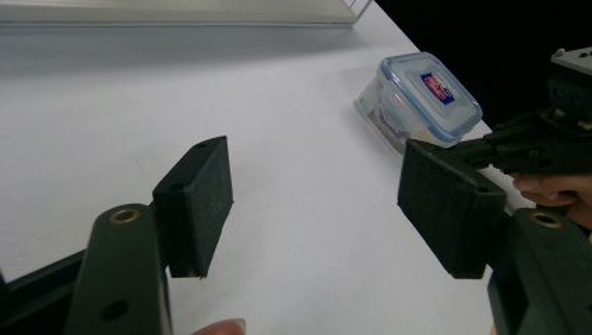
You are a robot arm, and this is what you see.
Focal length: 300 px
Q: How far into the scene is the box at pixel (x=419, y=101), counting from the camera?
A) 26 centimetres
B) 47 centimetres
C) 84 centimetres
D) 14 centimetres
A: A)
Q: Tell me how far into the scene point (x=78, y=201) sits, measured from the camera.
A) 8 centimetres
B) 23 centimetres
C) 14 centimetres
A: C)
Q: How far is point (x=437, y=304) from me, looking through this camera?
A) 10 centimetres
B) 4 centimetres
C) 21 centimetres
A: C)
Q: Of point (x=222, y=46) and point (x=122, y=191), which one is farther from the camera?
A) point (x=122, y=191)
B) point (x=222, y=46)
A: B)
Q: In this image, is point (x=475, y=193) over 3 centimetres away from the camera?
A) Yes
B) No
A: A)
Q: distance from camera to point (x=66, y=117)?
A) 15 centimetres
B) 7 centimetres
A: A)
Q: What's the distance from my viewpoint to point (x=306, y=64)?
A) 7 centimetres
B) 29 centimetres
C) 14 centimetres
D) 3 centimetres
A: B)
